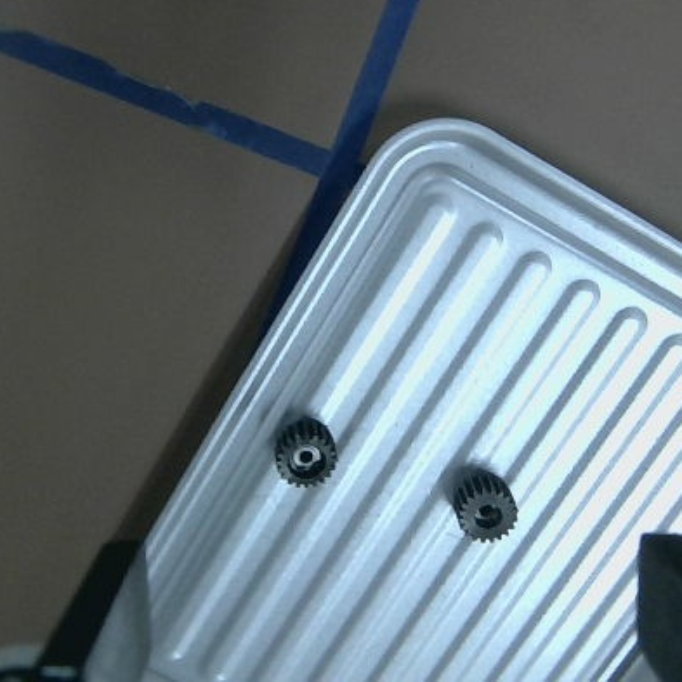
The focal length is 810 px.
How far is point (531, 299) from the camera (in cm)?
27.0
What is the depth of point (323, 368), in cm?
27.5
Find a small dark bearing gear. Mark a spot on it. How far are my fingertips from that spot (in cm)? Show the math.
Where the fingertips would meet: pixel (387, 556), depth ≈ 16.0 cm
Small dark bearing gear: pixel (302, 446), depth ≈ 27.6 cm
Ahead = object depth - fingertip depth = 27.6 - 16.0 = 11.6 cm
Right of the fingertips ≈ -2.0 cm
Down from the fingertips ≈ 0.4 cm
Total distance = √(ahead² + right² + down²) = √(11.6² + (-2.0)² + 0.4²) = 11.8 cm
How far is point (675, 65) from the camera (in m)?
0.265
